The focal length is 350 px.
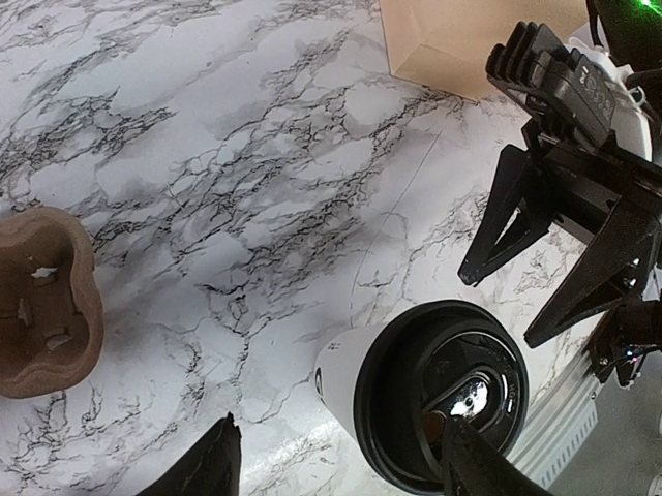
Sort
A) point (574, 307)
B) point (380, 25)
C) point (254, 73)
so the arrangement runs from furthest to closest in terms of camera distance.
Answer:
point (380, 25) > point (254, 73) > point (574, 307)

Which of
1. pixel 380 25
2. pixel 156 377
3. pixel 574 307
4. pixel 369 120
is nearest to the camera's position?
pixel 574 307

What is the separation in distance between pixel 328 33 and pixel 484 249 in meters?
0.26

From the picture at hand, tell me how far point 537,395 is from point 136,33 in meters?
0.52

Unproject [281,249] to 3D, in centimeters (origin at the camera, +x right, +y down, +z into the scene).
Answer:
(-3.9, -0.4, 24.3)

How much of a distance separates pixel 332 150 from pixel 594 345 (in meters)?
0.39

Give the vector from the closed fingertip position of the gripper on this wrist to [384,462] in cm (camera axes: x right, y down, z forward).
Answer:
(1.7, 2.6, 2.4)

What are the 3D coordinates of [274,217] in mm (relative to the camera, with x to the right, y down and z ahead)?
(-45, -27, 245)

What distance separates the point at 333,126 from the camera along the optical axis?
27.6 cm

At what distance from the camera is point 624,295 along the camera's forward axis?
14.2cm

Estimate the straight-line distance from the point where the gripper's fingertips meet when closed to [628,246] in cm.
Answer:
13.3

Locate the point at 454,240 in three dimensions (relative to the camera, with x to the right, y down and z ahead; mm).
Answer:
(103, -13, 296)

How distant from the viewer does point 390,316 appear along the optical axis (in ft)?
0.86

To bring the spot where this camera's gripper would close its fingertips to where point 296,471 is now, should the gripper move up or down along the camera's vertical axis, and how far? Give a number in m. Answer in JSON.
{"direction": "down", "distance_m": 0.101}

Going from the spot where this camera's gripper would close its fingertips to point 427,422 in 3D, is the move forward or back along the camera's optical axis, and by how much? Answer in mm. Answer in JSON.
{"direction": "forward", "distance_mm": 27}

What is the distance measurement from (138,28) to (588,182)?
1.162 ft

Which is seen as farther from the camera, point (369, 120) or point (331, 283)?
point (369, 120)

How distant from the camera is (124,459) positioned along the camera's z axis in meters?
0.18

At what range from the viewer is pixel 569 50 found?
8.4 cm

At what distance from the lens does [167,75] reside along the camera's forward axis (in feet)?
0.77

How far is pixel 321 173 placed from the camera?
264 mm

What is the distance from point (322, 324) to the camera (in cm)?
24.3

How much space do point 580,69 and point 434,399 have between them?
125 mm

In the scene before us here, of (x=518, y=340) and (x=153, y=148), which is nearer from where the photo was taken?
(x=153, y=148)

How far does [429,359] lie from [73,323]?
21.6cm

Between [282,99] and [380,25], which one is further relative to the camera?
[380,25]

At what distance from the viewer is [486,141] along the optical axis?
339 millimetres
